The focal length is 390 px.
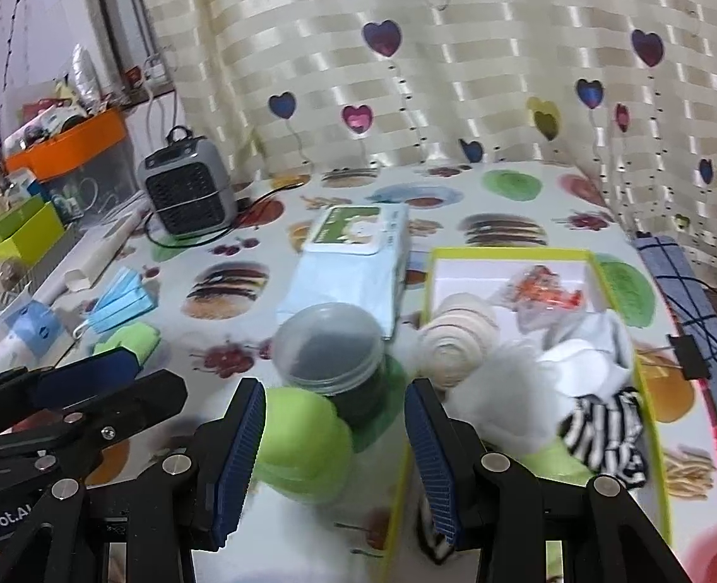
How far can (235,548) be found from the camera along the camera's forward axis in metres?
0.188

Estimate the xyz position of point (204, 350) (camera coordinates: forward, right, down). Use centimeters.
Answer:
(32.9, -13.8, 5.3)

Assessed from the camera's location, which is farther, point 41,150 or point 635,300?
point 41,150

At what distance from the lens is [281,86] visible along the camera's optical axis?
55.8 centimetres

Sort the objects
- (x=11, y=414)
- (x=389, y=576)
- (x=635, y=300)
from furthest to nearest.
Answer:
(x=635, y=300) → (x=389, y=576) → (x=11, y=414)

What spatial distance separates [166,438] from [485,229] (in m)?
0.379

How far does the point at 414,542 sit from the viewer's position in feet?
0.562

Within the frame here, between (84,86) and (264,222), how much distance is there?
575 mm

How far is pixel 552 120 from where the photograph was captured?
534 millimetres

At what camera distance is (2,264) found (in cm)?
43.7

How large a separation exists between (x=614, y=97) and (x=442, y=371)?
0.561 metres

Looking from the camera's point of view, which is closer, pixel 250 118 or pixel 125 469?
pixel 125 469

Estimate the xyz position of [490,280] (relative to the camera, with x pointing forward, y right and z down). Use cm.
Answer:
(34.2, 12.1, -1.0)

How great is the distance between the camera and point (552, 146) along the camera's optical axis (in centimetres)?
56.8

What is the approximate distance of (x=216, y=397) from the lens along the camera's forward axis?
0.937 feet

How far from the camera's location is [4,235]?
46.7cm

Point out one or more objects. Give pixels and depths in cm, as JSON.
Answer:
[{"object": "black-and-white striped sock", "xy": [608, 431], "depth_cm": 17.0}, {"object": "small orange-patterned bag", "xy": [542, 294], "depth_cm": 28.8}, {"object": "yellow-green box", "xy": [649, 403], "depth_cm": 18.3}, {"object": "cream rolled cloth", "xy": [456, 344], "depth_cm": 22.0}, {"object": "green tub", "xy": [302, 448], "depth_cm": 17.8}]

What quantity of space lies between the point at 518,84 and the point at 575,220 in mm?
268
